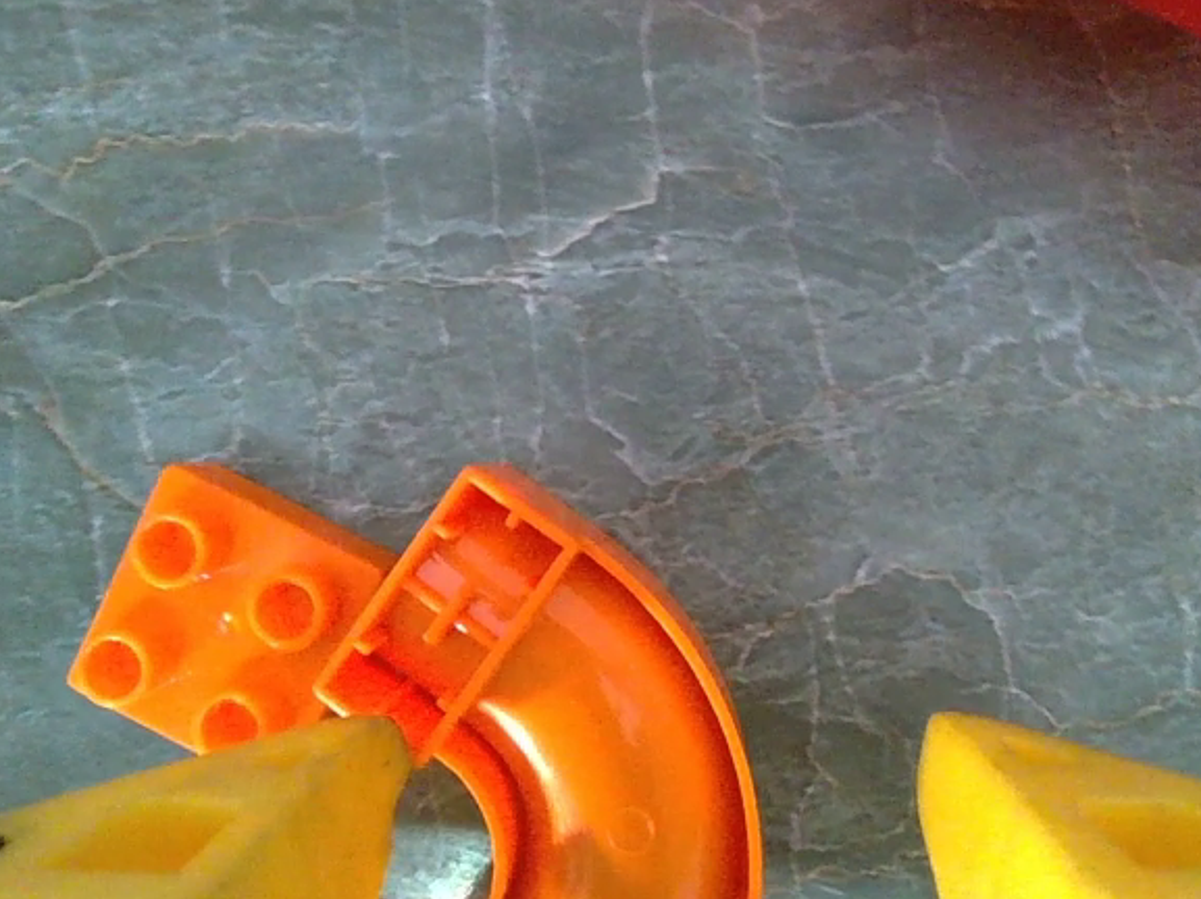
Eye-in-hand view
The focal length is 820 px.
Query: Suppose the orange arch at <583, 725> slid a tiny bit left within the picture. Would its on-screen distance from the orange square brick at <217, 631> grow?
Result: No
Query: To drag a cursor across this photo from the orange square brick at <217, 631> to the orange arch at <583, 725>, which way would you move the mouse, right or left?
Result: Right
